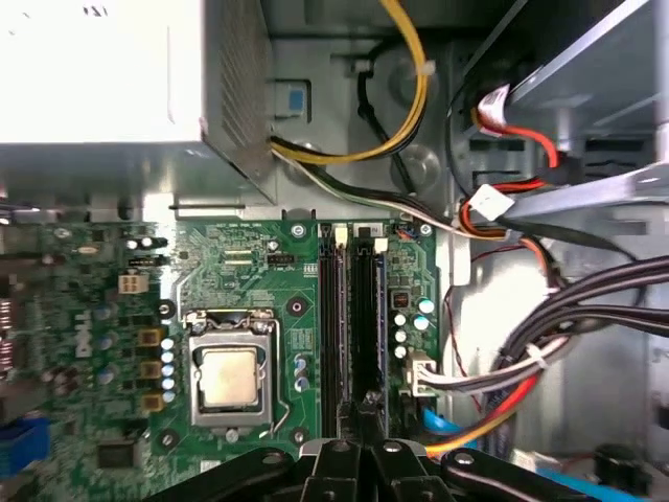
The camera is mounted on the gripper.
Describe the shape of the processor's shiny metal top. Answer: It is roughly square with slightly rounded corners.
Point (653, 306) — depth? Answer: 10.2 in
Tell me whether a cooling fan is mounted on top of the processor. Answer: No, the processor is uncovered.
what depth is the motherboard at (241, 272) at Answer: 9.3 in
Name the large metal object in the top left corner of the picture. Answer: It is a metal box that looks like a computer's power supply.
Please report the distance between the lens and point (58, 106). Answer: 3.6 in
